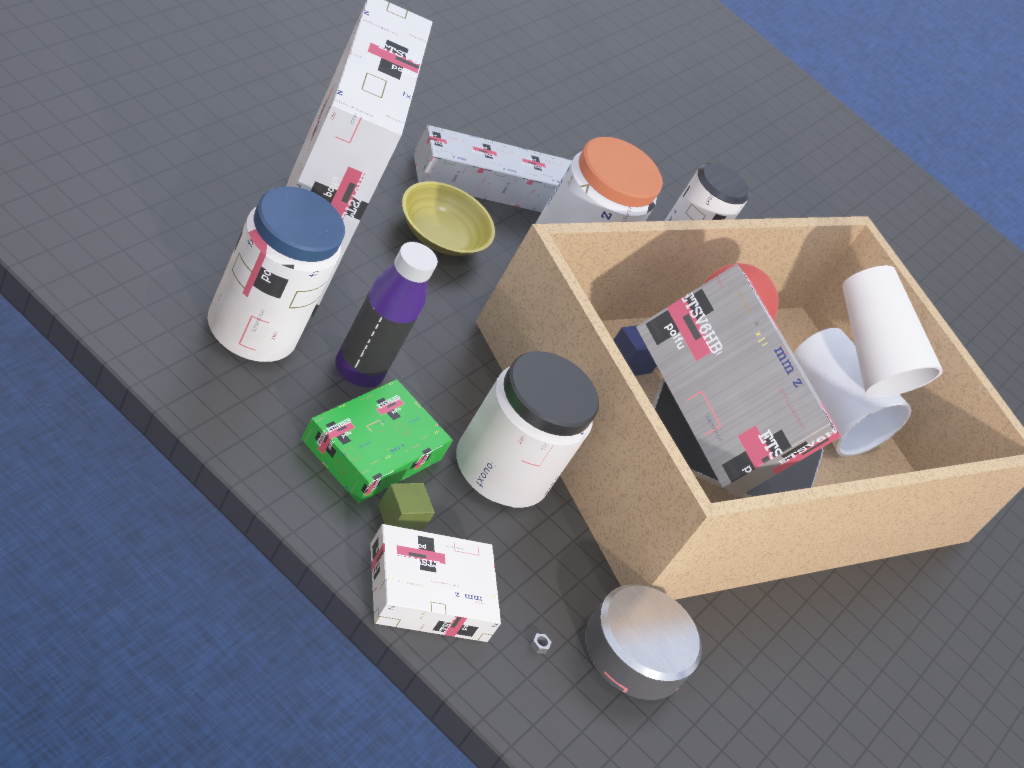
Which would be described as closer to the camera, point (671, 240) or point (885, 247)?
point (671, 240)

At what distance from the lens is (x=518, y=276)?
54.42 inches

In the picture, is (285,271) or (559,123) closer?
(285,271)

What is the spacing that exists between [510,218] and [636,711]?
528 mm

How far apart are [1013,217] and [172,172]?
2.909m

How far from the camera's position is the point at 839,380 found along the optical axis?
1497 millimetres

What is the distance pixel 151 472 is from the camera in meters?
2.344

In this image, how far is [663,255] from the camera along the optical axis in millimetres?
1466

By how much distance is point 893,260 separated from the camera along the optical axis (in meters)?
1.558

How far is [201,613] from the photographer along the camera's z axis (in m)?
2.222

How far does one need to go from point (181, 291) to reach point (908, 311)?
62.2 centimetres

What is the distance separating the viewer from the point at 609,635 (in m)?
1.216

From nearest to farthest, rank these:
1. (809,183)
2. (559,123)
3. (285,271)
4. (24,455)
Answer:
(285,271) < (559,123) < (809,183) < (24,455)

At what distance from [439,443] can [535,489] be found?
8.3 centimetres

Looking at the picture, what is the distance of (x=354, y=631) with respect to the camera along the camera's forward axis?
1.186m

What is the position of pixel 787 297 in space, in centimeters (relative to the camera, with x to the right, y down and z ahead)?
(27.0, -8.5, 162.6)

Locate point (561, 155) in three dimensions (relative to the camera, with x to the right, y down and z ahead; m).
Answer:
(0.050, -0.229, 1.662)

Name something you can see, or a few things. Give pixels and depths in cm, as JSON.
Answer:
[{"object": "can", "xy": [643, 642], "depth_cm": 122.3}, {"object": "box", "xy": [434, 583], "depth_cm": 118.9}]
